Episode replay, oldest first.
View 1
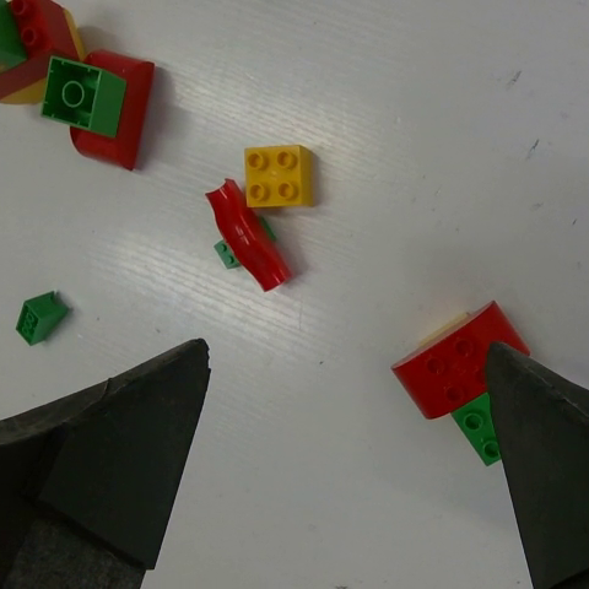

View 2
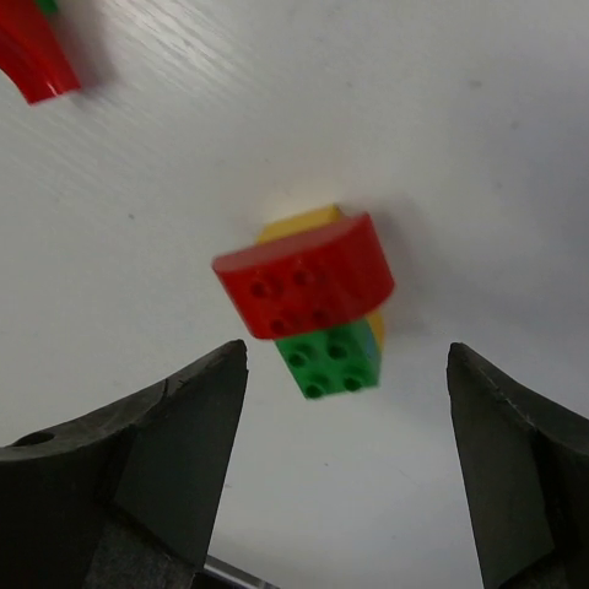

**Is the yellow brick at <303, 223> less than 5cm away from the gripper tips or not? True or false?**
false

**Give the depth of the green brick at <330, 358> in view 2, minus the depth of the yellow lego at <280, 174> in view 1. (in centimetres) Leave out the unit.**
-8

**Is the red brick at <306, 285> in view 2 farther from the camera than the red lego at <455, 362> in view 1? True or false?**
false

